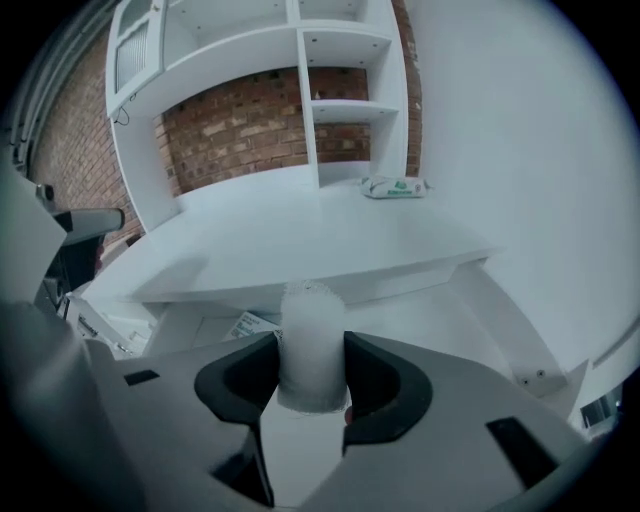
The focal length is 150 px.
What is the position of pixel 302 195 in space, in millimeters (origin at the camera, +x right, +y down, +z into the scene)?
(-50, -183, 425)

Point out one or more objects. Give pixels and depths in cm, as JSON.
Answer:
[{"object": "small white fuzzy roll", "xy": [309, 341], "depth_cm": 8.8}]

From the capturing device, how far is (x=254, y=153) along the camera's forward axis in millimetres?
570

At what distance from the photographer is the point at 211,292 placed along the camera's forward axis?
0.152 metres

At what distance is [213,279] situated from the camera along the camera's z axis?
165mm

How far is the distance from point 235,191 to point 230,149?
204 millimetres

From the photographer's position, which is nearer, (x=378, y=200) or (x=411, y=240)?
(x=411, y=240)

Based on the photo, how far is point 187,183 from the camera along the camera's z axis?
0.584 metres

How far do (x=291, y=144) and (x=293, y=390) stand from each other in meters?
0.771

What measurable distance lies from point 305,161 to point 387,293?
0.648m

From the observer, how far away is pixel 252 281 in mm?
156

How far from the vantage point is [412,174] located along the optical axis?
0.678m

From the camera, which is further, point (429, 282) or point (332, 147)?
point (332, 147)

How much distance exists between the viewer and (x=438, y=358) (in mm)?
54

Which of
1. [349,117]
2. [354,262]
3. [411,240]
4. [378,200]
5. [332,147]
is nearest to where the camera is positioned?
[354,262]

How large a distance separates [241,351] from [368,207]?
0.318 metres

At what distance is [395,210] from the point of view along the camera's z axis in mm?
282

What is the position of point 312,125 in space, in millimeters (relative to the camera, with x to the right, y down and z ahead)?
(-18, -350, 326)
